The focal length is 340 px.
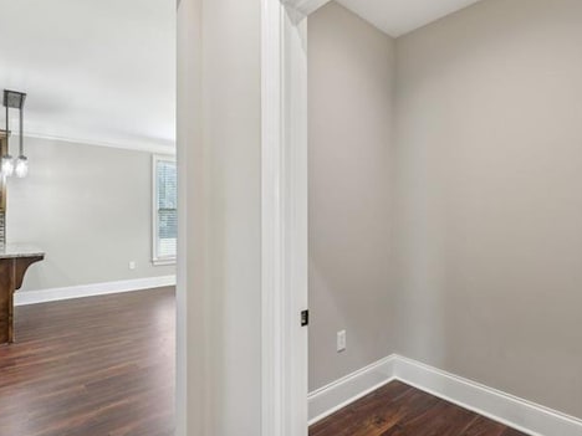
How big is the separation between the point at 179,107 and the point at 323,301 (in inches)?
56.5

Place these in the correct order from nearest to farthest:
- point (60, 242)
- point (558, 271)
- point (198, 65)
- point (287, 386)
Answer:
point (287, 386) → point (198, 65) → point (558, 271) → point (60, 242)

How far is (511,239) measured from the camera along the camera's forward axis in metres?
2.19

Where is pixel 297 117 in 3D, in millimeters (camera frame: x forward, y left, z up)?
(1271, -19, 376)

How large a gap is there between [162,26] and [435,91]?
2019 millimetres

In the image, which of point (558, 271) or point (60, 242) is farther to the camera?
point (60, 242)

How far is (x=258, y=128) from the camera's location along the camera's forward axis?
1.32m

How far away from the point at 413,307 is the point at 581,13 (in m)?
2.01

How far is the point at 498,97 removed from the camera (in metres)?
2.24

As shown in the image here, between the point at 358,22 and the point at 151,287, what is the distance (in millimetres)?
5376

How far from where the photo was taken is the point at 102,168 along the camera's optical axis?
17.9ft

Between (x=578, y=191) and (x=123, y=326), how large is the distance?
4.31 metres

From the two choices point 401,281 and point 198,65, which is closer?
point 198,65

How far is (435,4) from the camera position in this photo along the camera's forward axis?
7.66ft

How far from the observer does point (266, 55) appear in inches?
50.0

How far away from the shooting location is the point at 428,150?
2570 mm

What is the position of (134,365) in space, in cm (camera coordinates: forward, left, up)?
(285, 139, -131)

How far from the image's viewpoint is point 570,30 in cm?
198

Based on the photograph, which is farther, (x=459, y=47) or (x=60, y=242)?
(x=60, y=242)

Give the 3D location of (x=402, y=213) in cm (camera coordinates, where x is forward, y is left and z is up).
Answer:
(271, -86, 4)

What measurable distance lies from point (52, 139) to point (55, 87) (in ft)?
6.66

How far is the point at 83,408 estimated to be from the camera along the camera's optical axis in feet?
7.16

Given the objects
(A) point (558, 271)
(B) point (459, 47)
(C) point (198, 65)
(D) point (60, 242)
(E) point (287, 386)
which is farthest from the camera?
(D) point (60, 242)
